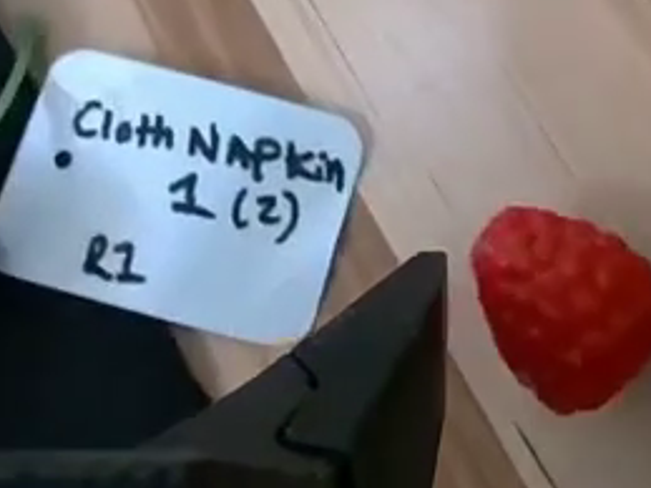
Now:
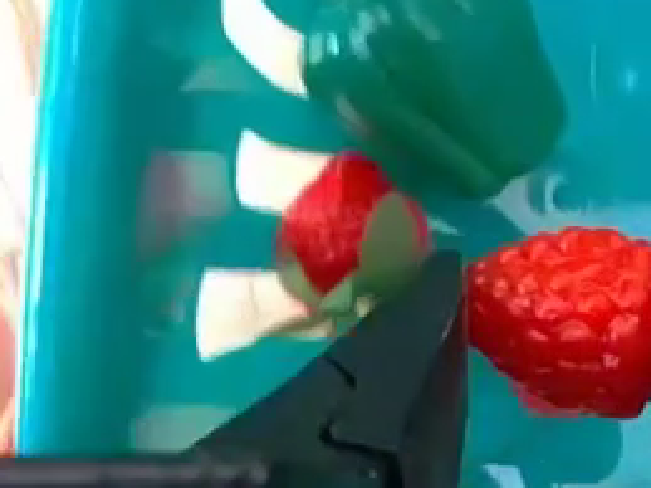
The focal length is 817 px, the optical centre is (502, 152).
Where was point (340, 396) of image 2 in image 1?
on the gripper
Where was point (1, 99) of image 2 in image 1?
out of view
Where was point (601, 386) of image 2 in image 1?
moved
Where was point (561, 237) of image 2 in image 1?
moved
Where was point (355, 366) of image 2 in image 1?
on the gripper
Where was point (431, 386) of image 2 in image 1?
on the gripper
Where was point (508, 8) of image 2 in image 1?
out of view
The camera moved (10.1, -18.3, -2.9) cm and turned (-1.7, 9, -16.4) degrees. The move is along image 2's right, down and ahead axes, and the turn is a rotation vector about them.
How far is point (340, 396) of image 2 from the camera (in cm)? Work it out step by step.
Match in image 1: it moves with the camera, so can't triangulate
Depth by eye ≈ 6.6 cm
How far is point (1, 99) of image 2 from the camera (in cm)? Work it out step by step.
Match in image 1: out of view, so can't triangulate
Depth by eye ≈ 18.2 cm
